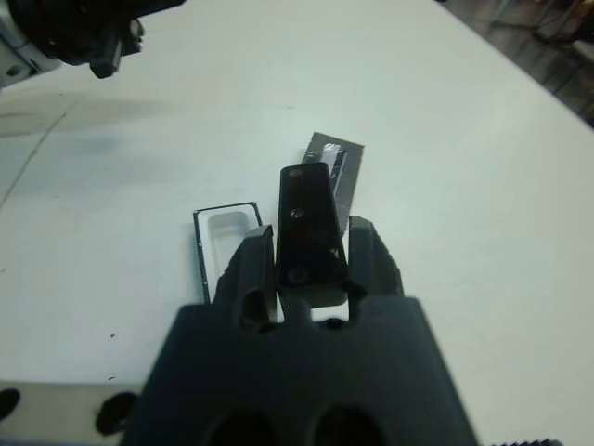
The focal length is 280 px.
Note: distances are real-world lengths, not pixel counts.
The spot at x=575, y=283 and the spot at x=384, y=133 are 24.2 cm apart.
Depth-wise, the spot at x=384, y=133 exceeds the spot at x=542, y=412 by 15.1 cm.
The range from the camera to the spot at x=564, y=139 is 37.9 cm.
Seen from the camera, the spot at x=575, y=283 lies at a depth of 24.5 cm.
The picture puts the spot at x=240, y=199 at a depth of 24.9 cm.
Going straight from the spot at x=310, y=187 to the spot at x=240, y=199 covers 13.5 cm.
